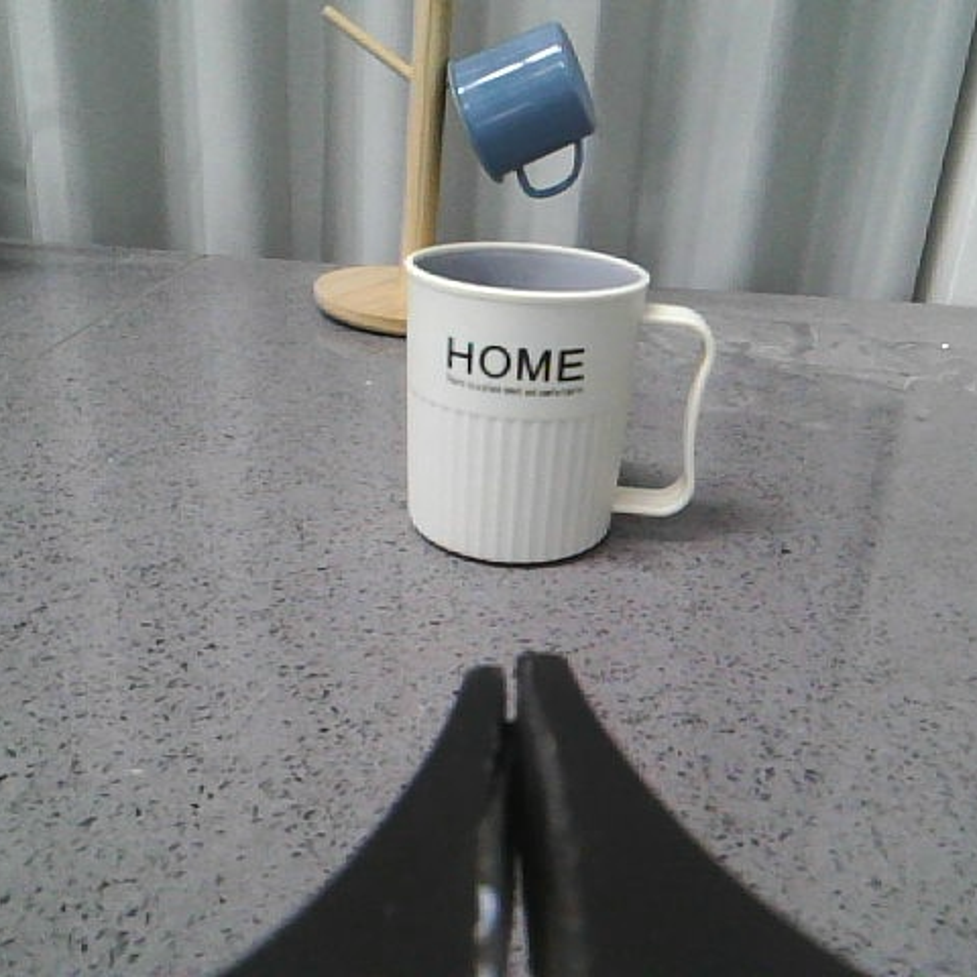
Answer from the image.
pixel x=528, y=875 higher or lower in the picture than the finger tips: lower
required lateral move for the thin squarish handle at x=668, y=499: right
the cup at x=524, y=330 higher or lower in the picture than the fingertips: higher
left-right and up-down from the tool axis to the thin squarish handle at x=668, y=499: right: 5.5 centimeters, then down: 7.0 centimeters
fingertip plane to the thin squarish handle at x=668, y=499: 24.2 centimeters
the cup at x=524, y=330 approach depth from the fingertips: 20.5 centimeters
